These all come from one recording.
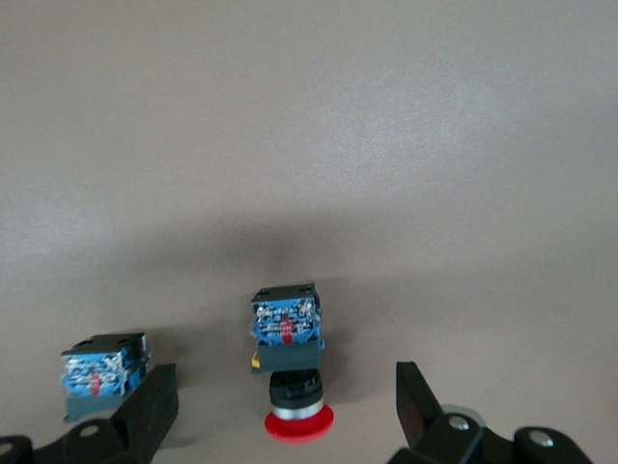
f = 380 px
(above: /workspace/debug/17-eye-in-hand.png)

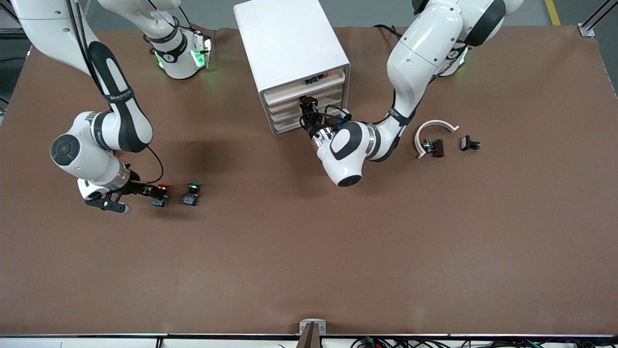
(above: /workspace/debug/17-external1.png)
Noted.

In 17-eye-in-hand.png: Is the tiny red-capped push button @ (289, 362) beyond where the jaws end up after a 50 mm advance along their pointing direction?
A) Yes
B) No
B) No
